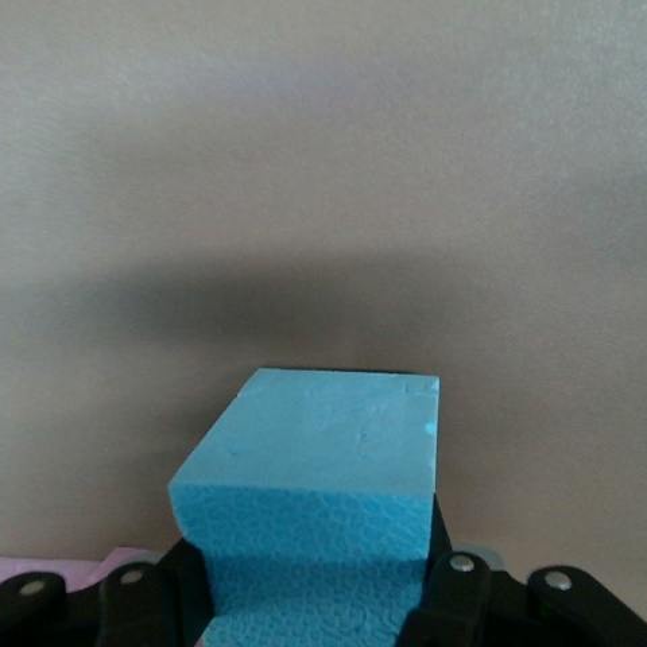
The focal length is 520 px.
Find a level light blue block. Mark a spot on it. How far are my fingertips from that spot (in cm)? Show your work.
Where the fingertips would meet: at (324, 515), depth ≈ 16.4 cm
Level light blue block: at (303, 498), depth ≈ 11.0 cm
Ahead = object depth - fingertip depth = 11.0 - 16.4 = -5.4 cm
Right of the fingertips ≈ -0.1 cm
Down from the fingertips ≈ -2.3 cm
Distance = √(ahead² + right² + down²) = √((-5.4)² + (-0.1)² + (-2.3)²) = 5.9 cm
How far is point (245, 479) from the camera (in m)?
0.112
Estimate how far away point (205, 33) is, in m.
0.162
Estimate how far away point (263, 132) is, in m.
0.167
